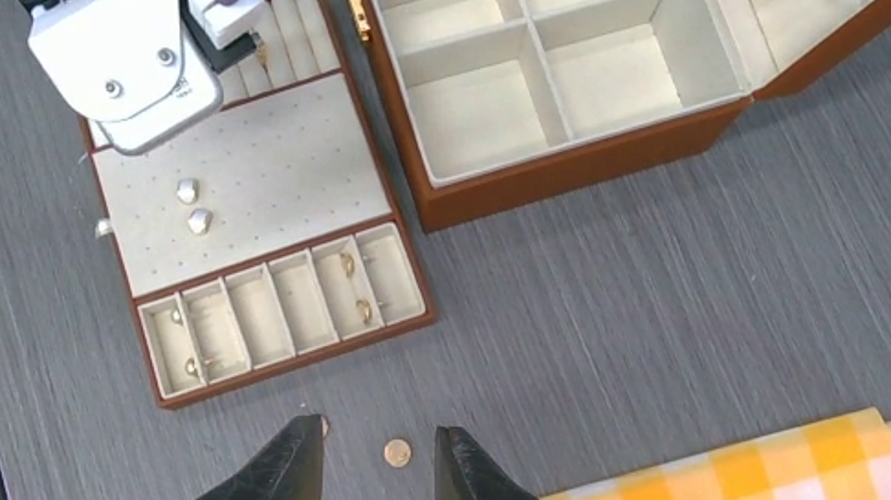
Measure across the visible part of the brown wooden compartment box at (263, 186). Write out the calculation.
Actual size ~ 15.1 cm
Edges: (112, 237), (374, 150)
Size in the image = sqrt((374 - 112)**2 + (237 - 150)**2) = 276 px
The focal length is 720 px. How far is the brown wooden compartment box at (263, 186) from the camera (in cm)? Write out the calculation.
Depth = focal length * actual size / size in the image = 720 * 15.1 / 276 = 39.4 cm
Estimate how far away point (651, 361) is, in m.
0.397
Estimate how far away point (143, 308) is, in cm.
38.7
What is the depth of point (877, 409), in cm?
39.0
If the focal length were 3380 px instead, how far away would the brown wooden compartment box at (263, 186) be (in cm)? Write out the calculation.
Depth = focal length * actual size / size in the image = 3380 * 15.1 / 276 = 184.9 cm
